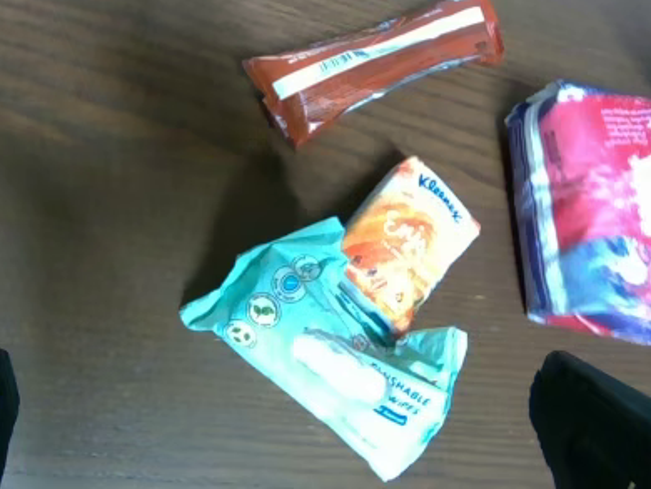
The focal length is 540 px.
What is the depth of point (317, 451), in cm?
24.2
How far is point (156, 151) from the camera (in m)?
0.256
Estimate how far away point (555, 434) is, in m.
0.089
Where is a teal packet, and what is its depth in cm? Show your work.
Pixel: (373, 388)
Endpoints: (240, 255), (445, 416)
Size in the image = sqrt((445 - 240)^2 + (416 - 255)^2) = 261 px
Actual size: about 10.6 cm
Depth = focal length * actual size / size in the image = 540 * 10.6 / 261 = 21.9 cm
